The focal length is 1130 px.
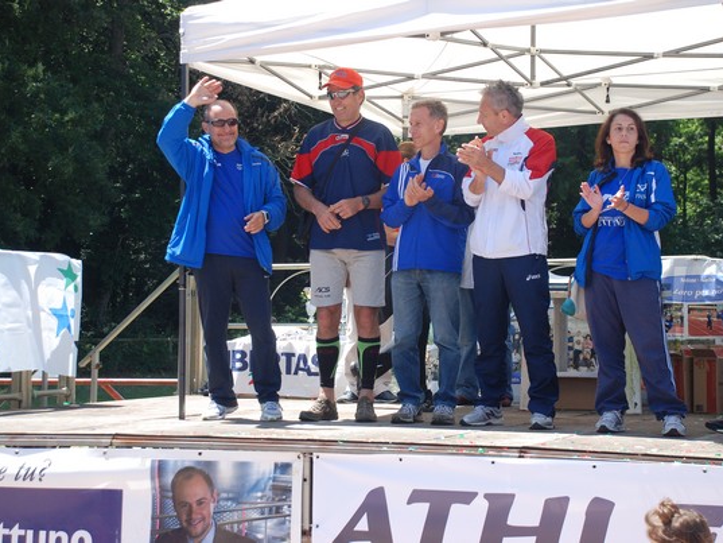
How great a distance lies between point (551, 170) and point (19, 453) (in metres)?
3.02

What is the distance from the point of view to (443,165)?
6113 millimetres

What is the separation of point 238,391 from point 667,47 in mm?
4013

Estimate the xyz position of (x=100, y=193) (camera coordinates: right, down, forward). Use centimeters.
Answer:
(-616, -184, 2663)

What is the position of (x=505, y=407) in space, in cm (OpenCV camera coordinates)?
(96, 91, 752)

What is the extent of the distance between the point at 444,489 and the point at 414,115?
2.21 meters

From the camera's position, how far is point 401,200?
5.99 meters

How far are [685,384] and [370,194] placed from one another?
8.30 feet

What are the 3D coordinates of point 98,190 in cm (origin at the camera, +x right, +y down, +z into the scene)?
(-615, -189, 2646)

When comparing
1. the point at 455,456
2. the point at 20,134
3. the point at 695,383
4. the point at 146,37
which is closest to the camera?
the point at 455,456

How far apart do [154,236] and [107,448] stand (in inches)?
980

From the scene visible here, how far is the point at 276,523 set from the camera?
16.3ft

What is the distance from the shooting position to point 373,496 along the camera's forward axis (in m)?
4.83

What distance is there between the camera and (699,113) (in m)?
8.87

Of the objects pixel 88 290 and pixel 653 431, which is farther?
pixel 88 290

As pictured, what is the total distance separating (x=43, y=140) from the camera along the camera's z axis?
2436cm

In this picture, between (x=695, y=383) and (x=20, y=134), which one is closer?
(x=695, y=383)

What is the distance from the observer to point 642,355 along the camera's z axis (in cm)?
544

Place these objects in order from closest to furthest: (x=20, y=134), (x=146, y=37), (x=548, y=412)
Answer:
(x=548, y=412) → (x=20, y=134) → (x=146, y=37)

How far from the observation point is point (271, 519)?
197 inches

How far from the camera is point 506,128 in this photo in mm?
5949

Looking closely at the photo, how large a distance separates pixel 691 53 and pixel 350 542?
14.7ft
